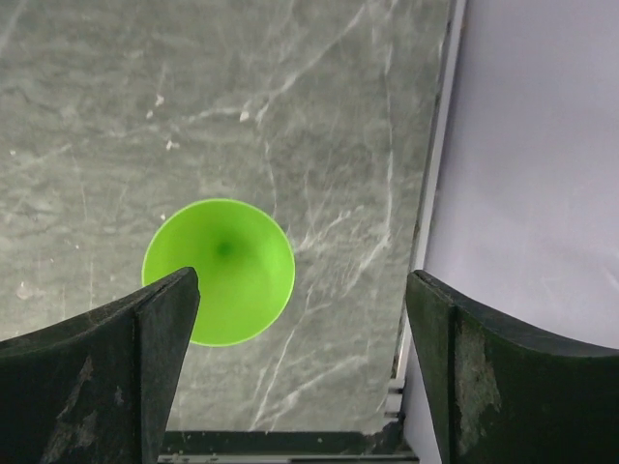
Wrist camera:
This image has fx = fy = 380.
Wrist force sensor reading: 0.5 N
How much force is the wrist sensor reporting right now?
0.5 N

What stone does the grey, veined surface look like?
Marble

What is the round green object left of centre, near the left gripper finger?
Bowl

Estimate how much forward motion is left before the fingertips draw level with the green bowl located at (218, 271). I need it in mm.
84

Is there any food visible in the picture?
No, there is no food in view.

Is the green bowl located at (218, 271) left or right of the robot hand?
left

